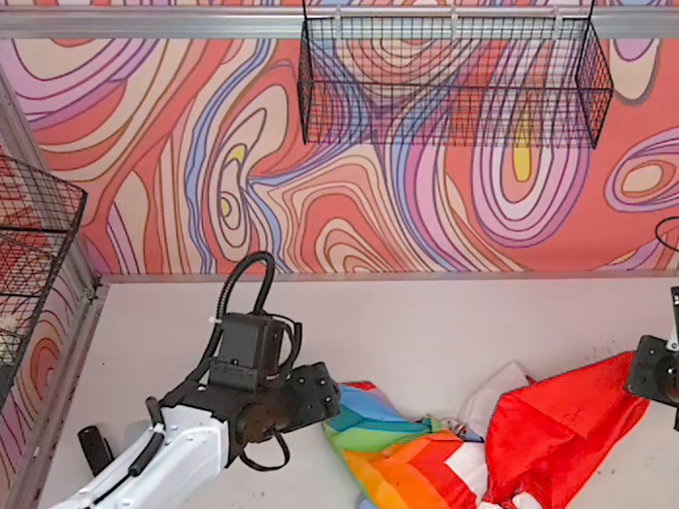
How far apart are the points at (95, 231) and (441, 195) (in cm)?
57.6
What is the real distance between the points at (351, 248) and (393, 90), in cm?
29.2
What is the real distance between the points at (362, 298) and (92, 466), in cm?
52.4
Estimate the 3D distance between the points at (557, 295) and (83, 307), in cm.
82.0
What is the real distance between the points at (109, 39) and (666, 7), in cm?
73.3
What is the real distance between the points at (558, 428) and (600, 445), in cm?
5.5
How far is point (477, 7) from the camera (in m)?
0.920
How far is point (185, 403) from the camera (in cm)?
63.5
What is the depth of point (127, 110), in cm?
101.9
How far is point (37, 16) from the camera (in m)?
0.905
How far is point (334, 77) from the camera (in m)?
1.000
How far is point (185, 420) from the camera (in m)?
0.612
